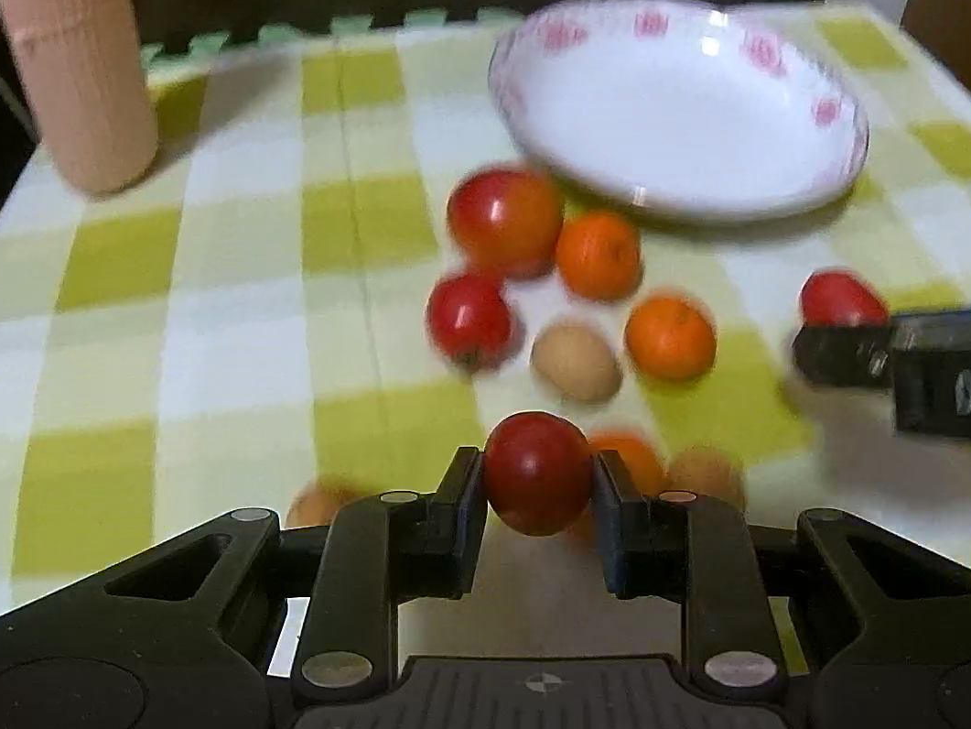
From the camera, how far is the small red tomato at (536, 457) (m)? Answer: Close to 0.14 m.
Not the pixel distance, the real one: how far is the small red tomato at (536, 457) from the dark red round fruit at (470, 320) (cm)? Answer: Just about 9 cm.
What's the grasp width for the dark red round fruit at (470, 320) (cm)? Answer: 3 cm or so.
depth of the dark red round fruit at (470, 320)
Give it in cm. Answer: It's roughly 22 cm from the lens.
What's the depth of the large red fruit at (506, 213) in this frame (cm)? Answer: Maybe 24 cm.
